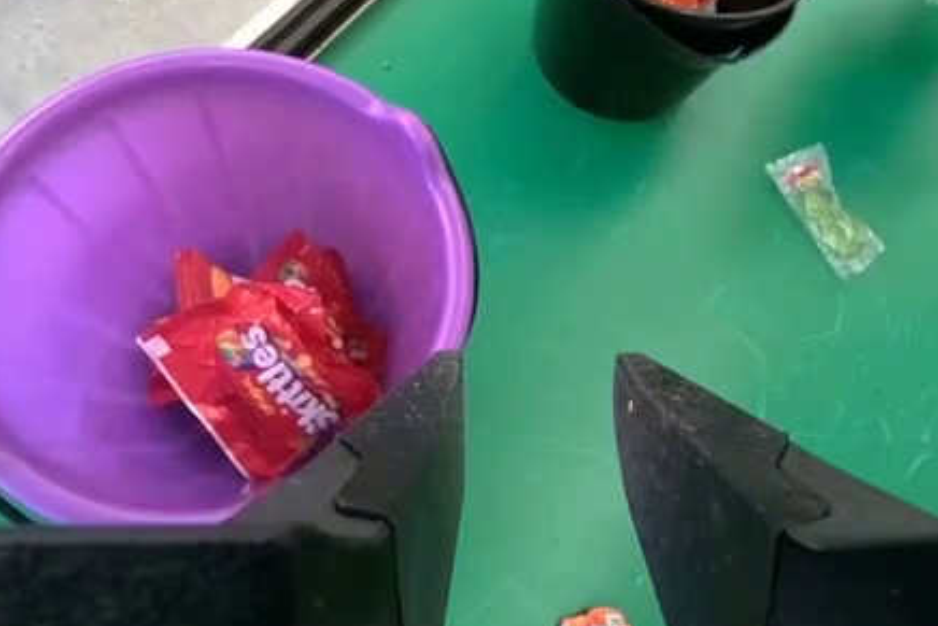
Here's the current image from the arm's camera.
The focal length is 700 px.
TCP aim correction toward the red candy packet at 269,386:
Left by 9.6 centimeters, then down by 9.0 centimeters.
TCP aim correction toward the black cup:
Right by 6.4 centimeters, then up by 3.5 centimeters.
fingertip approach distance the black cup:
27.1 centimeters.
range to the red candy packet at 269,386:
28.4 centimeters.
